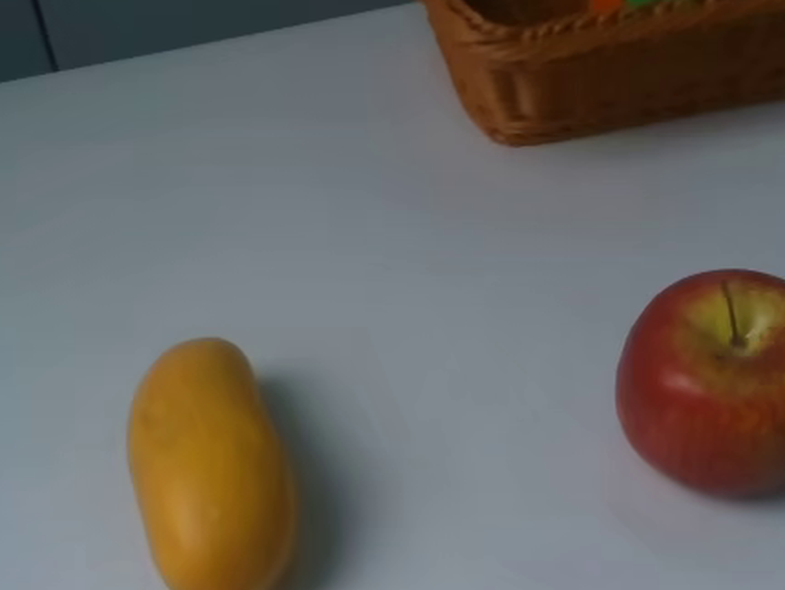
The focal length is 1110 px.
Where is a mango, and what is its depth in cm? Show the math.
Pixel: (209, 470)
Endpoints: (137, 497), (287, 455)
Size in pixels = sqrt((287 - 137)^2 + (497 - 455)^2) = 156 px
Real size ≈ 5.8 cm
Distance = focal length * real size / size in pixels = 1110 * 5.8 / 156 = 41.3 cm
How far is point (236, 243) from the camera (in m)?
0.56
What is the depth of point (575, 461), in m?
0.46
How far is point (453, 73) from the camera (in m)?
0.60
